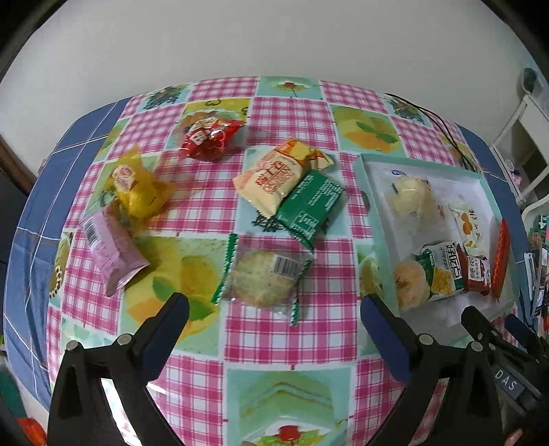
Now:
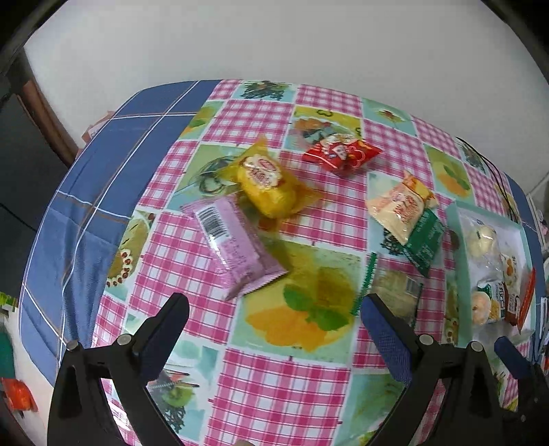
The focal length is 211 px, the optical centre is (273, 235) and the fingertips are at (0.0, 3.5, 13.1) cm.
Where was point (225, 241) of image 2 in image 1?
[97, 245]
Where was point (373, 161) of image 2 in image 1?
[254, 136]
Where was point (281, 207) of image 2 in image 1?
[139, 206]
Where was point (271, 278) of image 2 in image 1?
[135, 272]
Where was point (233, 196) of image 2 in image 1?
[107, 205]
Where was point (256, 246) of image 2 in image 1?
[118, 245]
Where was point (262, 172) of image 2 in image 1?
[122, 179]
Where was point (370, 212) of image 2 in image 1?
[237, 191]
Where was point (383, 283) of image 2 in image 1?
[240, 266]
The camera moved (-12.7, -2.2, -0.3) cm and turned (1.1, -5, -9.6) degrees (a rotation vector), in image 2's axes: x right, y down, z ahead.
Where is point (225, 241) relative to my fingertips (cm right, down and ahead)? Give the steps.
In image 1: (97, 245)
Lens distortion: too large to triangulate
Depth by eye ~ 18.3 cm
Right of the camera = (x - centre x) * depth / focal length = (225 - 273) * 18.3 / 211 = -4.2 cm
Down from the camera = (y - centre y) * depth / focal length = (241 - 235) * 18.3 / 211 = 0.5 cm
From the fingertips = (right, down, depth) - fingertips = (-4.2, 0.5, 18.3) - (0.0, 3.5, 13.1) = (-4.2, -3.0, 5.2) cm
If I closed now, would that point be between the fingertips? no
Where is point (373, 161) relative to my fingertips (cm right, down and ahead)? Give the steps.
In image 1: (254, 136)
Lens distortion: too large to triangulate
Depth by eye ~ 27.3 cm
Right of the camera ~ 14.8 cm
Down from the camera ~ -10.9 cm
From the fingertips = (right, down, depth) - fingertips = (14.8, -10.9, 27.3) - (0.0, 3.5, 13.1) = (14.8, -14.4, 14.2) cm
If I closed now, would that point be between the fingertips? no
